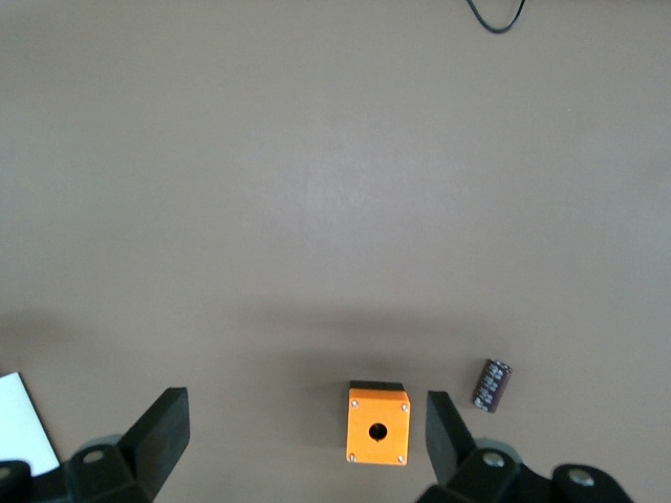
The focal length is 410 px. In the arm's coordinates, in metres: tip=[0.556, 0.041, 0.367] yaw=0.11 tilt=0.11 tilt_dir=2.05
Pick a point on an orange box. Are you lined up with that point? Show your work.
Orange box: at (379, 419)
Going straight down, the gripper lands at: (339, 295)
Offset right in the picture ~ 0.048 m
Offset up in the picture ~ -0.147 m
Picture right, in the arm's axes = (cos(yaw), sin(yaw)) = (cos(0.11), sin(0.11)) = (0.994, 0.110)
Picture up, in the arm's axes = (-sin(yaw), cos(yaw)) = (-0.110, 0.994)
Move = offset right * picture right + offset up * picture up = 0.048 * (0.994, 0.110) + (-0.147) * (-0.110, 0.994) = (0.064, -0.141) m
Target = tip + move = (0.556, 0.041) + (0.064, -0.141) = (0.620, -0.100) m
Length of the move = sqrt(0.064**2 + (-0.141)**2) = 0.155 m
Lined up (within 0.02 m)? 0.155 >= 0.02, so no
